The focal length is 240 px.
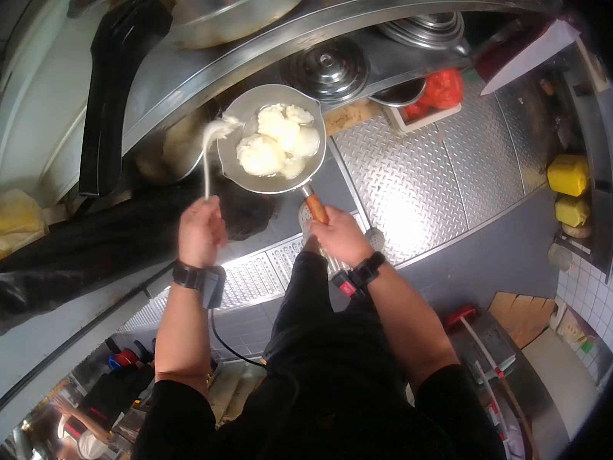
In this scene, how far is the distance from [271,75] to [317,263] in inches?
25.68

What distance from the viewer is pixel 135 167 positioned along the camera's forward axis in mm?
463

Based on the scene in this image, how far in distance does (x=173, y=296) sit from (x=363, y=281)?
0.317 meters

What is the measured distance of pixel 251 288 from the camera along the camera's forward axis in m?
1.422

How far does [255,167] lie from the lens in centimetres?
45.0

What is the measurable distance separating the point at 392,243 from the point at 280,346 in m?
0.900

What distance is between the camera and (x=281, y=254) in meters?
1.343

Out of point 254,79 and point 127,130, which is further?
point 254,79

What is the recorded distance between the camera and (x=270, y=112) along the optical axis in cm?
42.7

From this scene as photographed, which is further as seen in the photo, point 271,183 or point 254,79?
point 254,79

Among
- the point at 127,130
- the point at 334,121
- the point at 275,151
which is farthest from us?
the point at 334,121

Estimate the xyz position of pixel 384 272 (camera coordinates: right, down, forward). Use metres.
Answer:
(0.129, 0.070, 0.373)

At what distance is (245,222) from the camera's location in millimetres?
834

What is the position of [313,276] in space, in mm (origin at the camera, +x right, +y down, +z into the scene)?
(25, 155, 786)

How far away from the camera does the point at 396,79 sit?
55.8cm

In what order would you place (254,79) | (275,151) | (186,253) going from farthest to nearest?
1. (254,79)
2. (275,151)
3. (186,253)

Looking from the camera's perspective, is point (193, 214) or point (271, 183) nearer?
point (193, 214)

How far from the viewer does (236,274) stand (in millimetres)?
1398

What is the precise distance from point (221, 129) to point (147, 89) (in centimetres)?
13.9

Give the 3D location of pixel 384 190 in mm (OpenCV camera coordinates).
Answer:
(410, -204, 1179)

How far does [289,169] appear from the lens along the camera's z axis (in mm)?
467

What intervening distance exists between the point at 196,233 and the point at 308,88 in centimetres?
53.2

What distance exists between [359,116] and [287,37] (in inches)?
33.35
